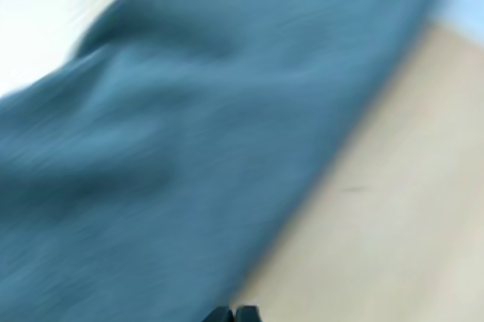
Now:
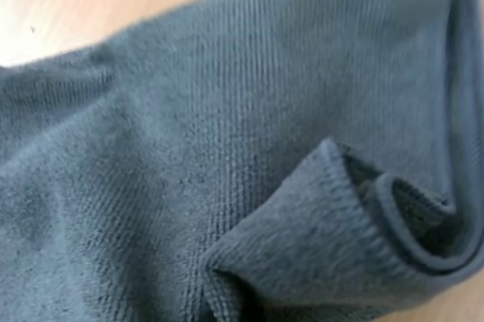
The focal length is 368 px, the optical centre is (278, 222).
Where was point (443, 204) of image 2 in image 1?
out of view
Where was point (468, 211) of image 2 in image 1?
out of view
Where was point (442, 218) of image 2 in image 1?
out of view
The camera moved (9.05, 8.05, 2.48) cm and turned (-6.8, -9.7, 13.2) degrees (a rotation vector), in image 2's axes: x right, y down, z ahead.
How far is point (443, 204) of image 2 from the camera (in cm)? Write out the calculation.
Match in image 1: out of view, so can't triangulate
Estimated depth ≈ 12.9 cm
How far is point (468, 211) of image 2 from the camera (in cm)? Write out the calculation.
Match in image 1: out of view, so can't triangulate
Estimated depth ≈ 12.9 cm
